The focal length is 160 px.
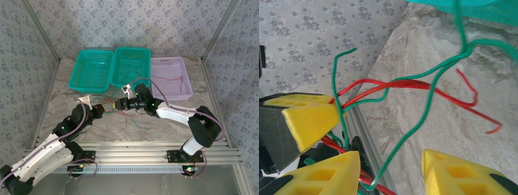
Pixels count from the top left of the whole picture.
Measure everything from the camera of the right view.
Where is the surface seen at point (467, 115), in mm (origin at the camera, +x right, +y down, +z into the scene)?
(120, 27, 241)

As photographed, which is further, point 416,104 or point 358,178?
point 416,104

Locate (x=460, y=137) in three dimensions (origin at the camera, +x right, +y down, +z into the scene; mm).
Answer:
(108, 60, 239)

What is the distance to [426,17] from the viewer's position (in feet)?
1.337

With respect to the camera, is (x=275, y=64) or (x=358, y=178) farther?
(x=275, y=64)

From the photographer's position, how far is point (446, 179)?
6.0 centimetres

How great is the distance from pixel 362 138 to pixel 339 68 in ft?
0.905

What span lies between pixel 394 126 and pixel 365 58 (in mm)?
336

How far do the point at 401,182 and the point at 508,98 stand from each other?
22.7 centimetres

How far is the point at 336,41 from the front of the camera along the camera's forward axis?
1.757 feet

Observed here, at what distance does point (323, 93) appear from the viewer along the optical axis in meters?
0.604

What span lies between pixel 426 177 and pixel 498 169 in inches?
6.34

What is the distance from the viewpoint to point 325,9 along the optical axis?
48.0 centimetres

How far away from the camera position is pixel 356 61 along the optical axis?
595 mm

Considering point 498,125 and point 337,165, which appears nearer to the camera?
point 337,165

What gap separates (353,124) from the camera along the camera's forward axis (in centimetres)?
54.0

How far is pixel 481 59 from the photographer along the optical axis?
0.827 feet
